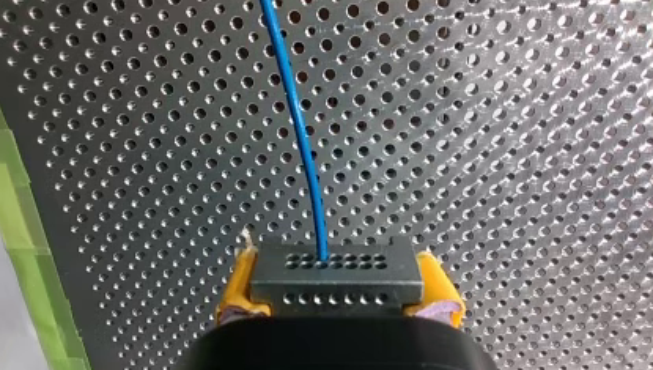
The counter at (504, 155): more than 7.8 inches from the lens or not? Return JSON.
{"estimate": true}
Now find how far the spot at (186, 334) is from the counter at (504, 155). (Unit: inches) A rough figure will do. Return JSON.
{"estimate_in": 13}
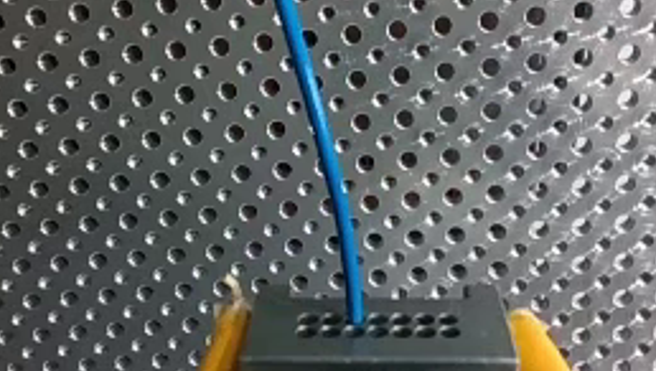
The spot at (82, 6): more than 30 inches from the lens or not? Return JSON.
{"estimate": false}
Now find how far the spot at (565, 92) is from the spot at (565, 336). (Unit: inches) A rough figure will do. Return JSON.
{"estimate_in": 5}
